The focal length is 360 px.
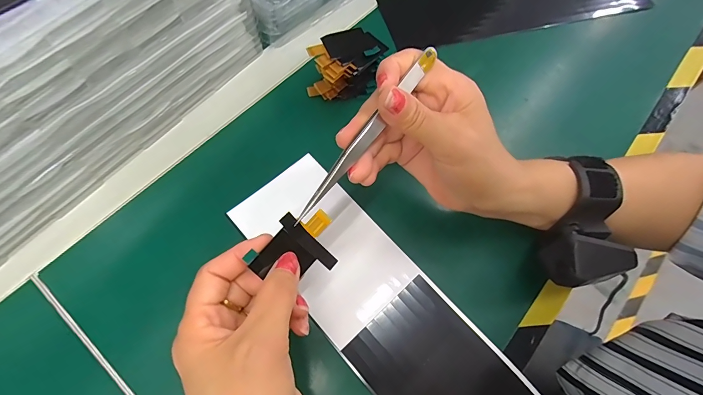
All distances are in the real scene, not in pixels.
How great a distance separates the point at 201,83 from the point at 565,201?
30.5cm

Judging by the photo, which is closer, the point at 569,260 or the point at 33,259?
the point at 569,260

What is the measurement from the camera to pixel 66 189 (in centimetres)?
26.8

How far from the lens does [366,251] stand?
0.933 feet

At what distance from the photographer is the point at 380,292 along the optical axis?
27.4cm

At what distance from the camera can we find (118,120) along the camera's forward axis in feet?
0.90

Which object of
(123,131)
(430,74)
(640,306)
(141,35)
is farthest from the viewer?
(640,306)

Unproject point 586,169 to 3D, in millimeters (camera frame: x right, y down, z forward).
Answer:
(158, -19, 244)

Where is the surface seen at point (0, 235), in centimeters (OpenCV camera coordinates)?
(-23.9, 2.6, 24.7)

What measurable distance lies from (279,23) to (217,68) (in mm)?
73

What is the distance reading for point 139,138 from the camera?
0.973 feet

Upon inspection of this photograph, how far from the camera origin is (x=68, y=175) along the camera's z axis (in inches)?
10.39

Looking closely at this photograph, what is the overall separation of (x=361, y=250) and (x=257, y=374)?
0.461ft

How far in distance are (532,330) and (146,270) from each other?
30.7 centimetres

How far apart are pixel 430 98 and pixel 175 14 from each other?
19.3 centimetres

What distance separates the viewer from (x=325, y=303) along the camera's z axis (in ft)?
0.88

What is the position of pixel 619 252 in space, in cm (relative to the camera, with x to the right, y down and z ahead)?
(18.5, 3.8, 25.0)

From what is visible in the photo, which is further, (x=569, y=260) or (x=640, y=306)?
(x=640, y=306)

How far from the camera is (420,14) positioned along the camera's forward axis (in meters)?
0.45

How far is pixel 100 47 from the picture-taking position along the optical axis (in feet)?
0.76

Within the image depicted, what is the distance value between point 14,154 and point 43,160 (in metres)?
0.02

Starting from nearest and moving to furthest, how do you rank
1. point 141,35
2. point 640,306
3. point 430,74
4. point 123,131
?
point 430,74 < point 141,35 < point 123,131 < point 640,306

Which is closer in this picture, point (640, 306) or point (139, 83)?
point (139, 83)
